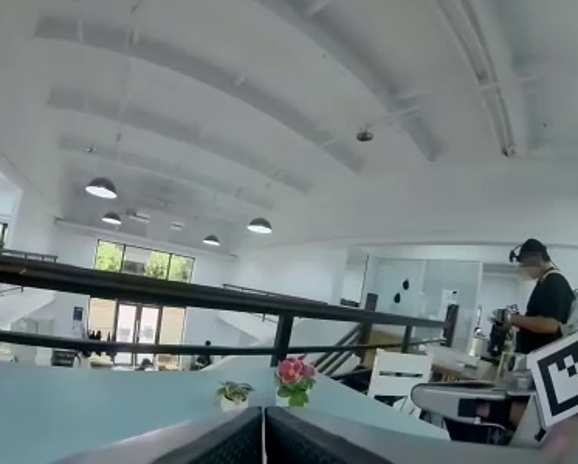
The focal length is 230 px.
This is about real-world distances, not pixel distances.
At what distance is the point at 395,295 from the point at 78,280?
5.736 metres

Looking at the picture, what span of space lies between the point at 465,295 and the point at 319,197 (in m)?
3.776

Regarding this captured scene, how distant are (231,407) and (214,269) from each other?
6.460 meters

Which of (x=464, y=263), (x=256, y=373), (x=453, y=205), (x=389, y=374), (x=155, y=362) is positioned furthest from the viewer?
(x=155, y=362)

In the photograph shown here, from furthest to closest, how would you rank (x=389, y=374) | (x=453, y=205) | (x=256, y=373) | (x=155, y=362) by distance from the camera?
(x=155, y=362) → (x=453, y=205) → (x=389, y=374) → (x=256, y=373)

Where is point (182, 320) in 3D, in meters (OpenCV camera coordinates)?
(-3.329, 2.650, 6.405)

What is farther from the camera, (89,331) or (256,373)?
(89,331)

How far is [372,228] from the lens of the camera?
455.4 centimetres

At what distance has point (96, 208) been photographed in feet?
16.208

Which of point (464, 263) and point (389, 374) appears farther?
point (464, 263)

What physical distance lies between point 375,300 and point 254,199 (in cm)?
375.1

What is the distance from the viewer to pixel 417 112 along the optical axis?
2.880m

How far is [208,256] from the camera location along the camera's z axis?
644.0cm

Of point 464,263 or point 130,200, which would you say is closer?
point 464,263

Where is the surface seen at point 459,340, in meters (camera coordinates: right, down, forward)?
(3.408, 1.887, 3.776)

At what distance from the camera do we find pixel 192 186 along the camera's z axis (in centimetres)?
553.6

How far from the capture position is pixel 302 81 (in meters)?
2.927

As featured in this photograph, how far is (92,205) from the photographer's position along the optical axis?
4881 millimetres

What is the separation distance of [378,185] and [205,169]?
3.563 meters

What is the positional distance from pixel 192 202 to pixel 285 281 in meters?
3.307

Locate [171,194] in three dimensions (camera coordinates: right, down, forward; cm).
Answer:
(-300.8, -108.0, 577.1)

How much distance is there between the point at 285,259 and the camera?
19.222 ft

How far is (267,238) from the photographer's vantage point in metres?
6.562
